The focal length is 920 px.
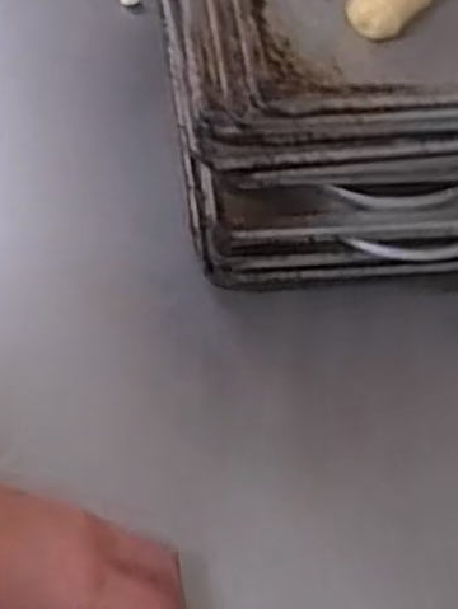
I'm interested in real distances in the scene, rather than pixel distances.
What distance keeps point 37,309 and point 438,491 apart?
261mm

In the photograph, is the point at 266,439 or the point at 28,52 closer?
the point at 266,439

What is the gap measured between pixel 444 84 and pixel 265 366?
208 millimetres

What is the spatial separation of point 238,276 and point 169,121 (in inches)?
5.36

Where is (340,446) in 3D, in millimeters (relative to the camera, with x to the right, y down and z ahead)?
(65, 83, 563)

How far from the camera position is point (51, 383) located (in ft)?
1.821

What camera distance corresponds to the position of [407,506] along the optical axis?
548 mm

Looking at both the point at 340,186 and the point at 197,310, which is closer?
the point at 340,186

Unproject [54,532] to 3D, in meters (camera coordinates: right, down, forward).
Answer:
(-0.078, 0.101, 0.418)

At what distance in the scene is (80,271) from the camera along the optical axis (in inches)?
22.95

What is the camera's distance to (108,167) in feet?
2.064

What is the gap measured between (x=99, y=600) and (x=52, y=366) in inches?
7.00

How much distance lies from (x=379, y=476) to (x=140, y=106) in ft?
0.995

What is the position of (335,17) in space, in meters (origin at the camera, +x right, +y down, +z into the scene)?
(0.056, -0.152, 0.481)

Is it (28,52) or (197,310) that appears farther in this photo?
(28,52)

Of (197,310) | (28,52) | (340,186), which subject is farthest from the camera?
(28,52)

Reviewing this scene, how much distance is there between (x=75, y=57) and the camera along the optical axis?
0.695 m

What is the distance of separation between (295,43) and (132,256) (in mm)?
184

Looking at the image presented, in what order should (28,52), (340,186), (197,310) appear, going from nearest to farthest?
(340,186)
(197,310)
(28,52)

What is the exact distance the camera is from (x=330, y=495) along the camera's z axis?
1.801 feet

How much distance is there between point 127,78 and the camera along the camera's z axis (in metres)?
0.674

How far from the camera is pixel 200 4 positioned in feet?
1.605

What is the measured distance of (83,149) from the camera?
0.640 metres
